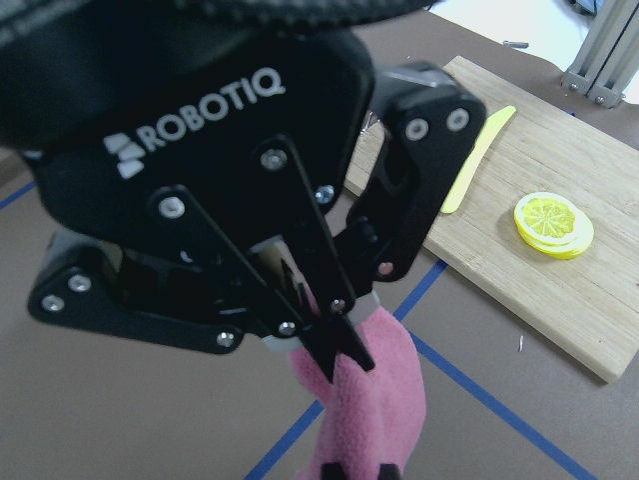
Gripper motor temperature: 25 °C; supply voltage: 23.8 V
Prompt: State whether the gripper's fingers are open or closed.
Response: Closed on something pink

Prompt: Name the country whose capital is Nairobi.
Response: Nairobi is the capital of Kenya.

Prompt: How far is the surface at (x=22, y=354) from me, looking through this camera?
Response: 41.2 cm

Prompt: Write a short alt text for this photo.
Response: Robotiq gripper holding pink cloth near a cutting board

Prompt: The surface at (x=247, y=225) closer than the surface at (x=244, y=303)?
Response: yep

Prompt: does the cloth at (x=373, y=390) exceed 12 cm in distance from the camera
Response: yep

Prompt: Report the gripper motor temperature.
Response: The gripper motor temperature is 25 °C.

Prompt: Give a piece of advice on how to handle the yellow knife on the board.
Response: Grasp it by its handle and keep the blade pointed away from people.

